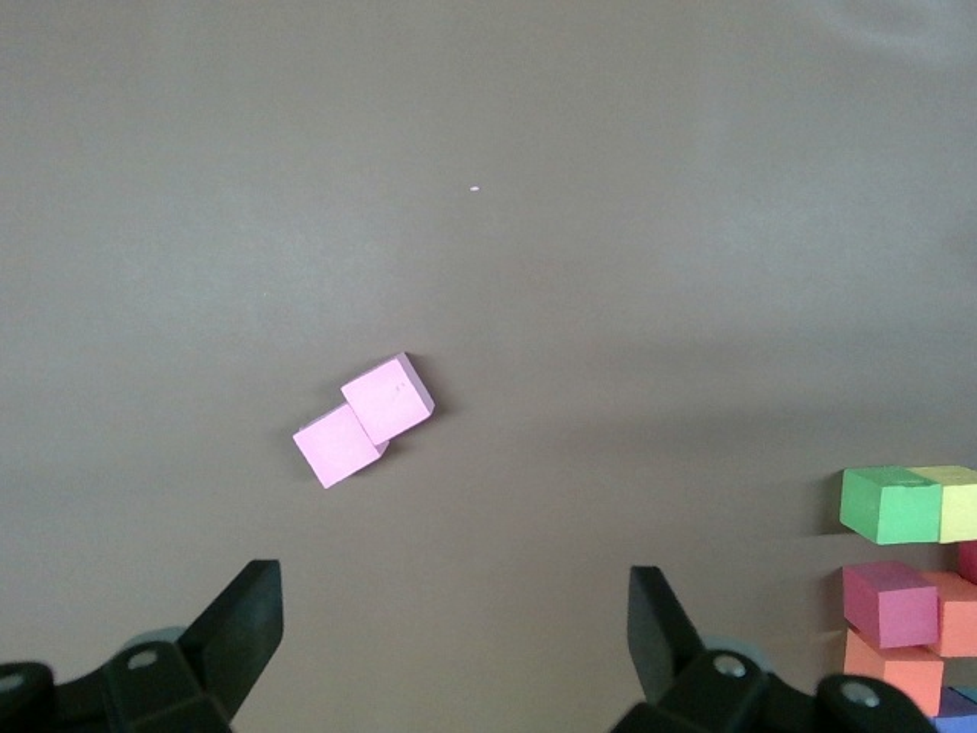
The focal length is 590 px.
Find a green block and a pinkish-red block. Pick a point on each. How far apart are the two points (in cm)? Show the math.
Green block: at (890, 504), depth ≈ 56.8 cm
Pinkish-red block: at (890, 602), depth ≈ 58.5 cm
Difference across the image ≈ 10.2 cm
Depth difference = 58.5 − 56.8 = 1.7 cm
Distance = √(difference across the image² + depth difference²) = √(10.2² + 1.7²) = 10.3 cm
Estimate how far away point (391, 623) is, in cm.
63.6
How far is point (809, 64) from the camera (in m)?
0.577
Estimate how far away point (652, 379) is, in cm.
61.0
